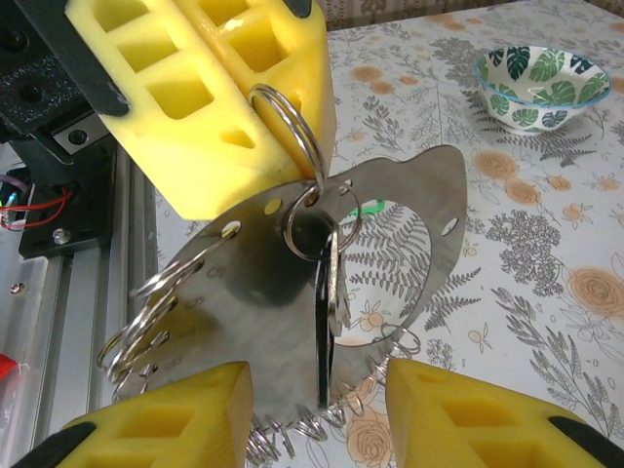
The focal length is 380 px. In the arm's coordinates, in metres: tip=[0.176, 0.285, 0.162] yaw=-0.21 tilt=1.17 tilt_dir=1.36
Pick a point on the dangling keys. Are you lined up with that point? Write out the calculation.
Dangling keys: pixel (324, 293)
Where the gripper would land if it went straight down: below the picture
Error right in the picture: about 0.002 m
Error up in the picture: about 0.012 m
Picture right, in the arm's axes = (cos(yaw), sin(yaw)) = (cos(-0.21), sin(-0.21)) = (0.978, -0.208)
Picture up, in the arm's axes = (-sin(yaw), cos(yaw)) = (0.208, 0.978)
Move = error right * picture right + error up * picture up = 0.002 * (0.978, -0.208) + 0.012 * (0.208, 0.978) = (0.004, 0.011) m
Target = tip + move = (0.176, 0.285) + (0.004, 0.011) = (0.180, 0.296) m
Distance to move = sqrt(0.004^2 + 0.011^2) = 0.012 m
Lined up (within 0.02 m)? 0.012 < 0.02, so yes
